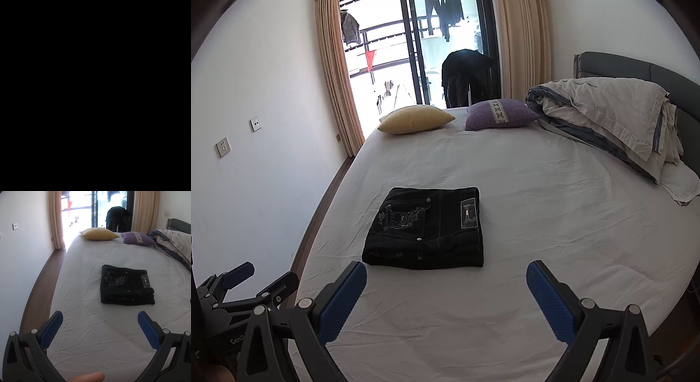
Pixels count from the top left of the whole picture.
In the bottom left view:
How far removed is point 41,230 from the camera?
1.169 m

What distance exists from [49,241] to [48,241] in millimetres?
48

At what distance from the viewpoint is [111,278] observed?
413 mm

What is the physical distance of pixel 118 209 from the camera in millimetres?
1395

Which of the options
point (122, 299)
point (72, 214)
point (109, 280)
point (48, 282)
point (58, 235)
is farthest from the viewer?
point (72, 214)

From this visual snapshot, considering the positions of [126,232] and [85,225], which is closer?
[126,232]

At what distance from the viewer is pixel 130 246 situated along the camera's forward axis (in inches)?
32.83

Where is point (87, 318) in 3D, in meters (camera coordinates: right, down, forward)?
(-0.029, 0.113, 0.303)

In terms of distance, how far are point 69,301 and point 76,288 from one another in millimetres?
76

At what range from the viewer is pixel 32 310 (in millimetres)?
973

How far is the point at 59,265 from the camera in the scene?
1642 mm

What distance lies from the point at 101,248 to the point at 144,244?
57.1 centimetres

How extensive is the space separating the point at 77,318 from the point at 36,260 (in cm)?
139.7

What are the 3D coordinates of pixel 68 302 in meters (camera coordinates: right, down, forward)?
(-0.110, 0.065, 0.349)

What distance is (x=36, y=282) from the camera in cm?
128.7

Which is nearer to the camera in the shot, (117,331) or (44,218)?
(117,331)

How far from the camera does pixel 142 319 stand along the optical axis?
0.096 meters
